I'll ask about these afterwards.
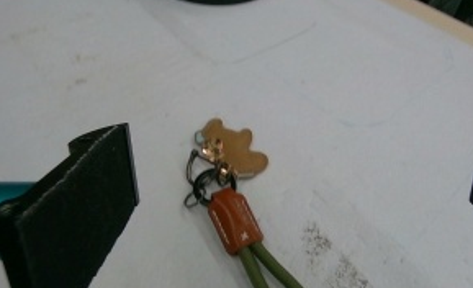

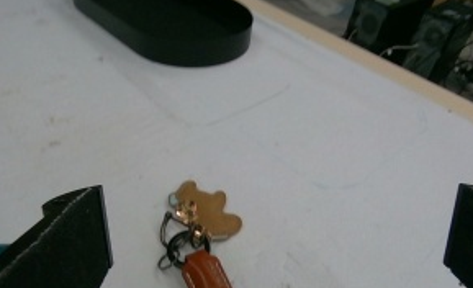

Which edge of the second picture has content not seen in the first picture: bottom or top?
Top
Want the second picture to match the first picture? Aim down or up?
Down
